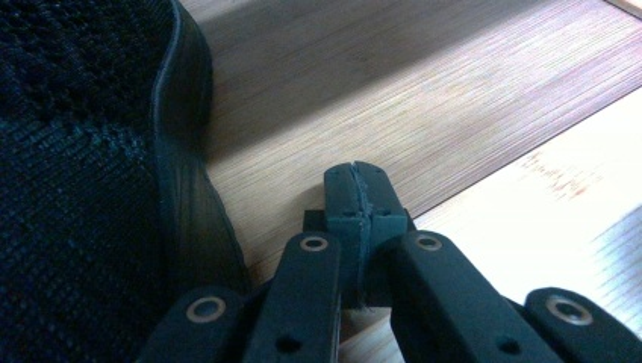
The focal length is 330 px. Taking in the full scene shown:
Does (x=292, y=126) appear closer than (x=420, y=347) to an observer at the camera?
No

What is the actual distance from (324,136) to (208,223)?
0.198 ft

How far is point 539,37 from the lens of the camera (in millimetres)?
144

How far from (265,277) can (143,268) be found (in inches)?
1.52

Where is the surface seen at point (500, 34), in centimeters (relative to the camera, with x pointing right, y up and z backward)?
(8.1, 6.7, -14.8)

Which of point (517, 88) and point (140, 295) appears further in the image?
point (517, 88)

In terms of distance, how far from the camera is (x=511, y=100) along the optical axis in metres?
0.130

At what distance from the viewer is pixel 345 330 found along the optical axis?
0.093 m

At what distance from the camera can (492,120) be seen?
0.416ft

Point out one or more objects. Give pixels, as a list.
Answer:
- black mesh shoe (84, 189)

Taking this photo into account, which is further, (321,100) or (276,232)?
(321,100)

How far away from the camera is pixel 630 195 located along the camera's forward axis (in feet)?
0.353

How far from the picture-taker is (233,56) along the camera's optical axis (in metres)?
0.165

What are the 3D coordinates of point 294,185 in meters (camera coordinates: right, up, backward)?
(-0.010, -0.001, -0.125)

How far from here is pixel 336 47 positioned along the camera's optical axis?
0.158 meters

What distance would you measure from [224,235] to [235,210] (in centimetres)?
1.3

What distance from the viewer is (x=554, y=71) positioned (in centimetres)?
13.4

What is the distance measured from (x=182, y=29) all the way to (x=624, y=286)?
6.96 inches
